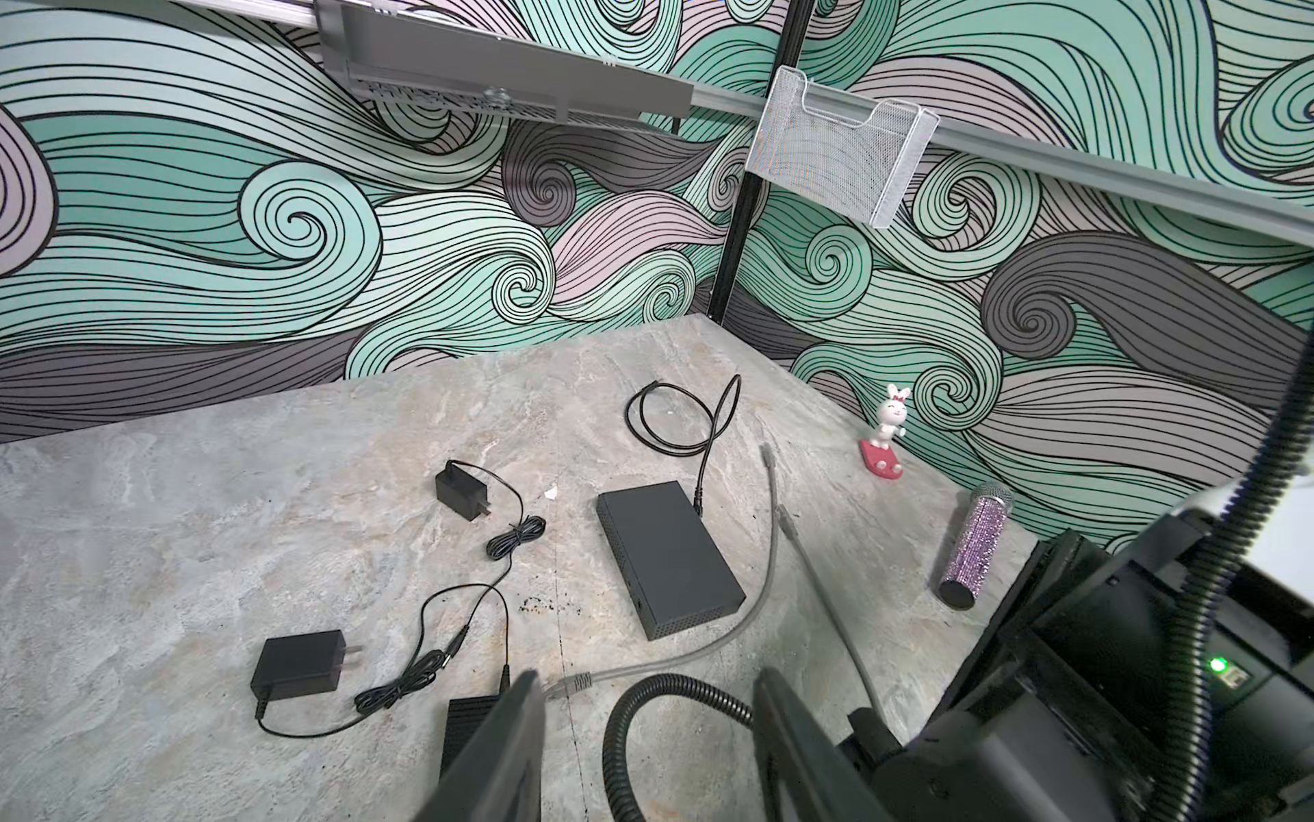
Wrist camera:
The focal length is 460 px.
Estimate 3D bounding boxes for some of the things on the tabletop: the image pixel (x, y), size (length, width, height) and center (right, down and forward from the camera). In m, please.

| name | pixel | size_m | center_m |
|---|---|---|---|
| black power adapter | [287, 667] | [0.051, 0.036, 0.025] | [-0.266, 0.182, 0.337] |
| black cable | [419, 672] | [0.238, 0.148, 0.019] | [-0.182, 0.165, 0.395] |
| black power adapter | [456, 488] | [0.057, 0.025, 0.035] | [-0.206, 0.088, 0.486] |

